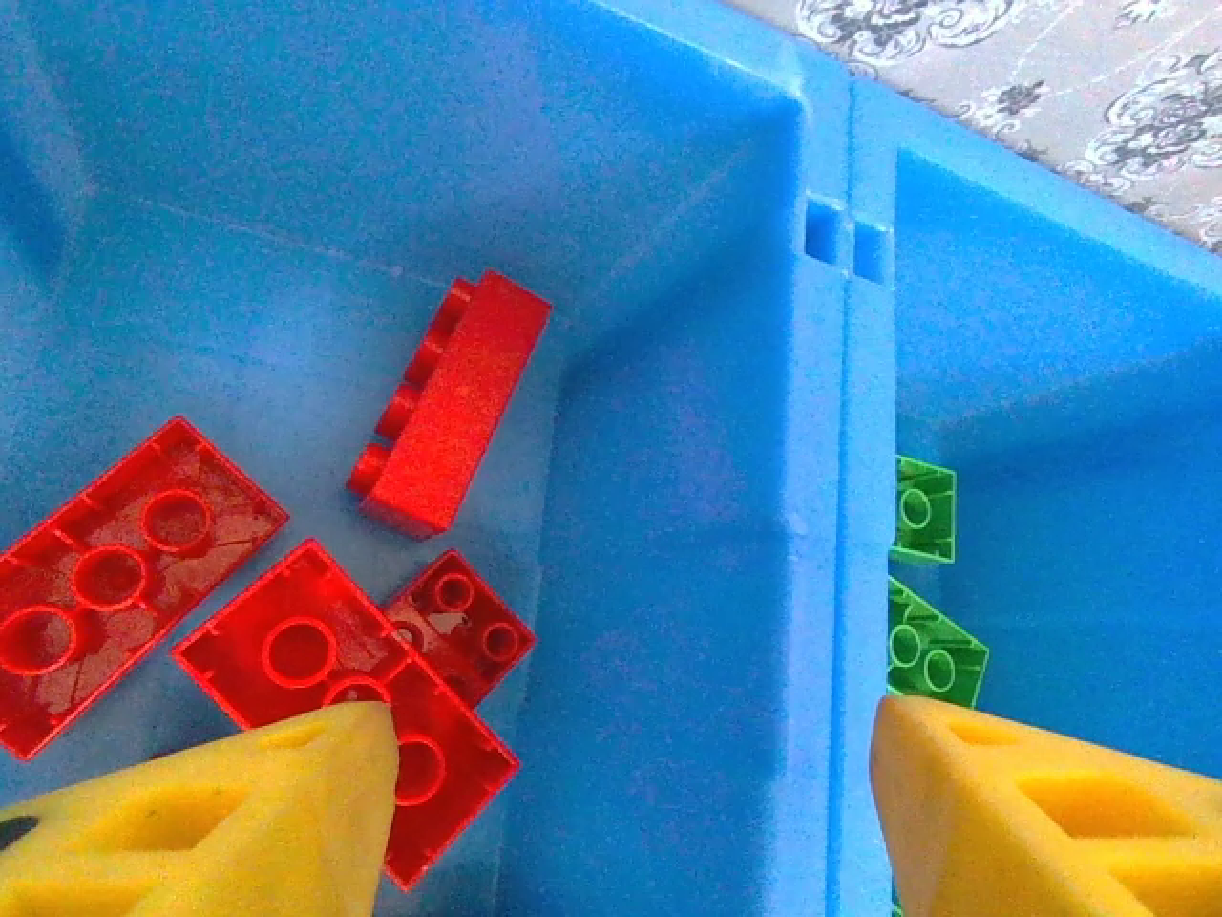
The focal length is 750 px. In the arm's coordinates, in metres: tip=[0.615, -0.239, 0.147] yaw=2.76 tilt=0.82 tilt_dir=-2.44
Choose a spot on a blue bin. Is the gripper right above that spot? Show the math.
Blue bin: at (841, 480)
Where the gripper would land: (482, 708)
Gap right in the image ~ 0.040 m
Gap up in the image ~ 0.038 m
Image right, in the arm's axes = (cos(yaw), sin(yaw)) = (cos(2.76), sin(2.76)) = (-0.928, 0.372)
Image up, in the arm's axes = (-sin(yaw), cos(yaw)) = (-0.372, -0.928)
Move = gap right * image right + gap up * image up = 0.040 * (-0.928, 0.372) + 0.038 * (-0.372, -0.928) = (-0.051, -0.020) m
New position = tip + move = (0.615, -0.239) + (-0.051, -0.020) = (0.564, -0.259) m
Distance to move = sqrt((-0.051)**2 + (-0.020)**2) = 0.055 m
Lined up (within 0.02 m)? 0.055 >= 0.02, so no
